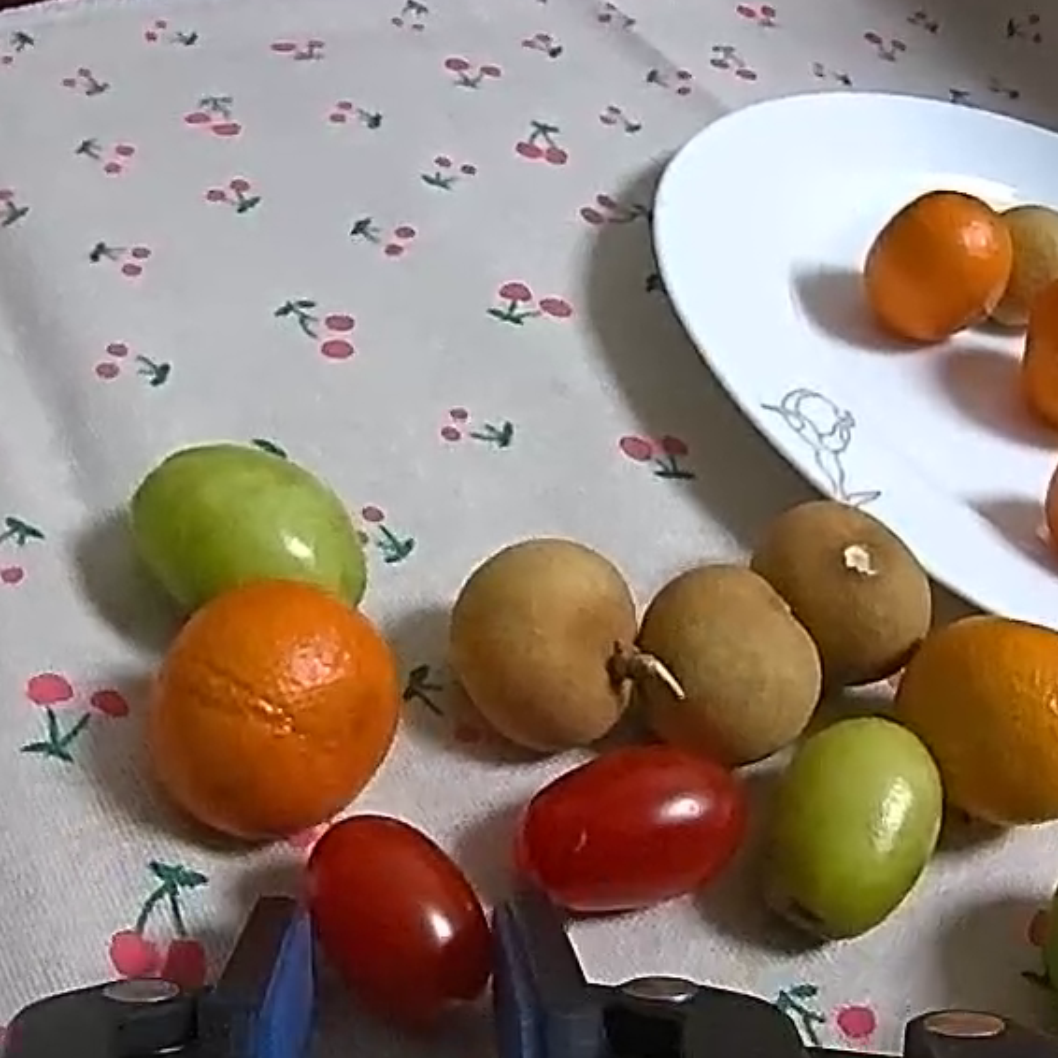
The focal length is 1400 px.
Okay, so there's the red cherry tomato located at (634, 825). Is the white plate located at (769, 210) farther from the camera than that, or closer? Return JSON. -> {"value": "farther"}
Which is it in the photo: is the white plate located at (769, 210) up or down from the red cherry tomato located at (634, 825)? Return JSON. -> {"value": "up"}
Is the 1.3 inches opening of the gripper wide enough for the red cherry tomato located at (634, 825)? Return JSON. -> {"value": true}
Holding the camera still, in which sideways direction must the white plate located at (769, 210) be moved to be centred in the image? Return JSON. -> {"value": "left"}
